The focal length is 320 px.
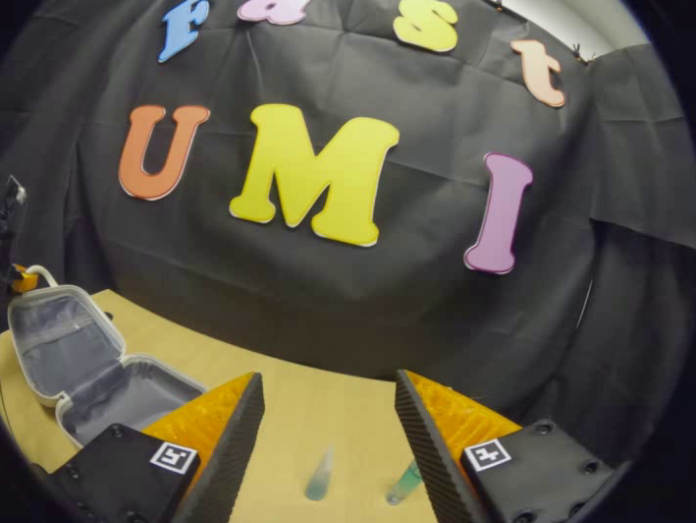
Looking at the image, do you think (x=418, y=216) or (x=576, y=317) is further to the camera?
(x=576, y=317)

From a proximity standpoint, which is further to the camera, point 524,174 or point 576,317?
point 576,317

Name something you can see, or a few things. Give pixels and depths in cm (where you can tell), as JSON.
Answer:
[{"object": "desk", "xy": [338, 409], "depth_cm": 61.7}, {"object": "small blue-green tube", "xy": [319, 475]}, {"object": "bottle", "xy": [403, 483]}]

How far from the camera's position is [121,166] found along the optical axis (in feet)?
2.315

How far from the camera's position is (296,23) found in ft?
1.943

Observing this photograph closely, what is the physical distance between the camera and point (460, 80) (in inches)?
25.12

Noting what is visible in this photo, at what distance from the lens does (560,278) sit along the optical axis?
760mm

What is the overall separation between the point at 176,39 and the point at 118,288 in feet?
3.137

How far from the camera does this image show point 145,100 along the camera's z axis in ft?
2.186

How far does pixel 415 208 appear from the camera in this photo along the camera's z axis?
0.673 meters

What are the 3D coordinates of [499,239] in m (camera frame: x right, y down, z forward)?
(0.363, -0.056, 0.674)

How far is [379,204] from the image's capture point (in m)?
0.680

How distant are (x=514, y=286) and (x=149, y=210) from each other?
1030 mm

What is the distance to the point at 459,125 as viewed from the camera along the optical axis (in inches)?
25.69

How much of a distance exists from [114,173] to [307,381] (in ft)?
2.926

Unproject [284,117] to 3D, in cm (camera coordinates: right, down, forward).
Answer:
(-15.0, -39.0, 65.1)

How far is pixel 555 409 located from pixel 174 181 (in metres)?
1.469

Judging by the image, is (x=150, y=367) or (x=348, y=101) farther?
(x=348, y=101)
